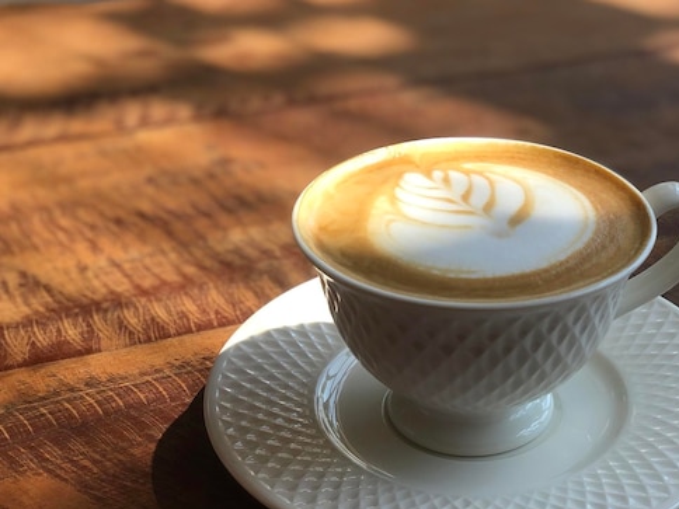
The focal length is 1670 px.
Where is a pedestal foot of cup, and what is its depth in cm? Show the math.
Pixel: (470, 426)
Endpoints: (393, 425), (546, 426)
Apparent span = √((546 − 393)² + (426 − 425)²) = 153 px
Real span ≈ 4.4 cm
Depth = focal length × real span / apparent span = 1670 × 4.4 / 153 = 48.0 cm
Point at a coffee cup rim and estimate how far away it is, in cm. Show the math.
Pixel: (452, 302)
Endpoints: (295, 234), (654, 243)
Apparent span = √((654 − 295)² + (243 − 234)²) = 359 px
Real span ≈ 9.6 cm
Depth = focal length × real span / apparent span = 1670 × 9.6 / 359 = 44.7 cm
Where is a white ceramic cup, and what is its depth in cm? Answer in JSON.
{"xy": [500, 338], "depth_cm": 44.5}
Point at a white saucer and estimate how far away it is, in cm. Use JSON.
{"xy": [483, 499], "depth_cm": 45.1}
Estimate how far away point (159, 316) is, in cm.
54.5
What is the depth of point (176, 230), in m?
0.594
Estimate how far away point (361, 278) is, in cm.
44.5
